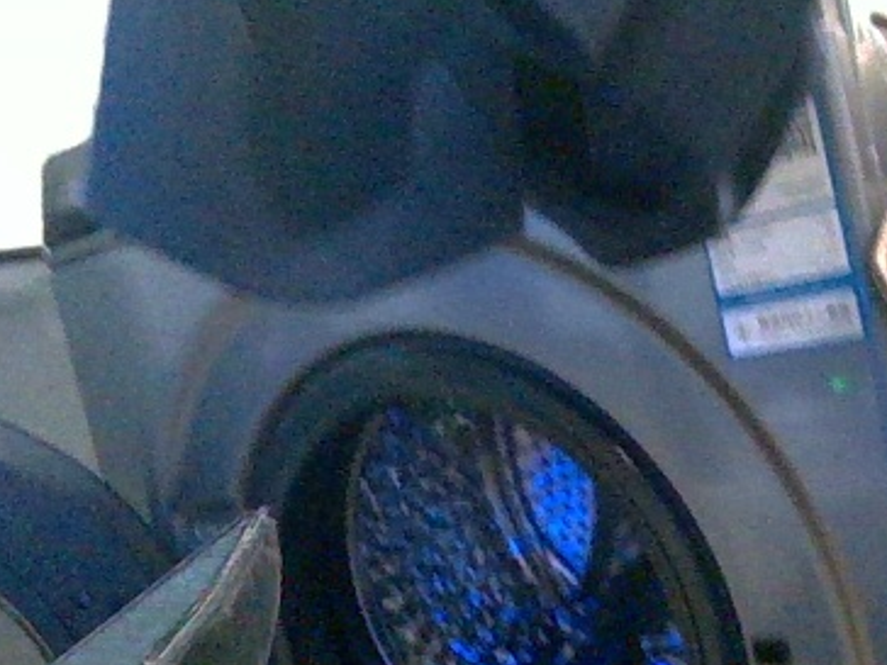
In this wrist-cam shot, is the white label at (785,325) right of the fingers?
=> Yes.
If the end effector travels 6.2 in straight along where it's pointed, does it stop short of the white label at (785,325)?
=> Yes.
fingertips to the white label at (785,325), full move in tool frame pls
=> 3.3 in to the right, 5.9 in down and 11.5 in forward.
